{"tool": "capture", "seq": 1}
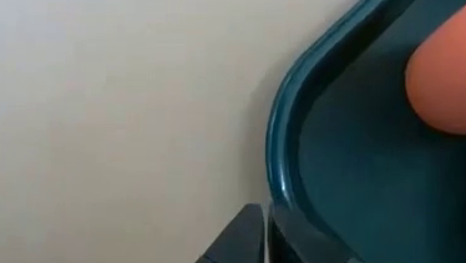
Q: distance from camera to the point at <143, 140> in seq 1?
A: 7.4 inches or so.
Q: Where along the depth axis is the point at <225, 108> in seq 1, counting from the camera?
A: It's 7.8 inches away.
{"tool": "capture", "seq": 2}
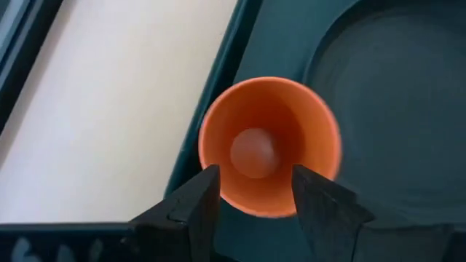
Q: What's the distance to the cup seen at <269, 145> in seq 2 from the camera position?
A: Looks like 8.2 inches.
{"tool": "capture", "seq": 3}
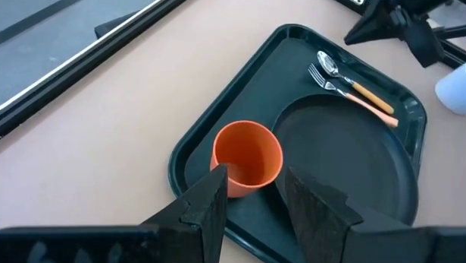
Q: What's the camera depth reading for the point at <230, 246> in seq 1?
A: That's 3.0 inches.
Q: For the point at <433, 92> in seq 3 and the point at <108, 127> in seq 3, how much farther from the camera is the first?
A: That's about 8.5 inches.
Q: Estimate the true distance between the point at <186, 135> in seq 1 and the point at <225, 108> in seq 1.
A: About 0.9 inches apart.
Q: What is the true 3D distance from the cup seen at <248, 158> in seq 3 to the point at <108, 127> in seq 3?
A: About 8.4 inches apart.
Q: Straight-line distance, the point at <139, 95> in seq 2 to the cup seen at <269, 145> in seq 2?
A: Approximately 6.0 inches.
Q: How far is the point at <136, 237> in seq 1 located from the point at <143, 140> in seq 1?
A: Just about 1.8 inches.
